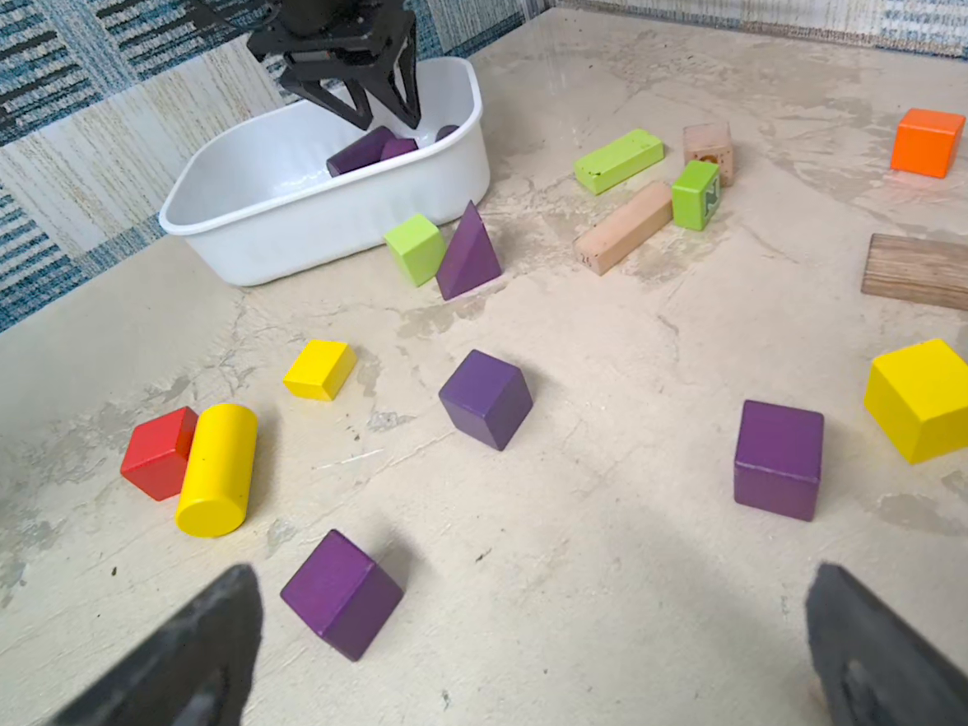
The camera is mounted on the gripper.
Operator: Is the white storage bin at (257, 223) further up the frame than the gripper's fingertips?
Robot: Yes
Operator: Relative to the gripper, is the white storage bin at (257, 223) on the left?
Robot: Yes
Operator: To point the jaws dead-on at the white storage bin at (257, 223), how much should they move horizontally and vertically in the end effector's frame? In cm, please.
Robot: 19.3 cm left, 4.3 cm down
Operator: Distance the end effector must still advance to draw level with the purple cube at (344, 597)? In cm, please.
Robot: 7.7 cm
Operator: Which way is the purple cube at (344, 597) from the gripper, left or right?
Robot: Left
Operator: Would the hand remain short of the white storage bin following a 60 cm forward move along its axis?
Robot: No
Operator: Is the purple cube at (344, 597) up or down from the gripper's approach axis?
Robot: Down
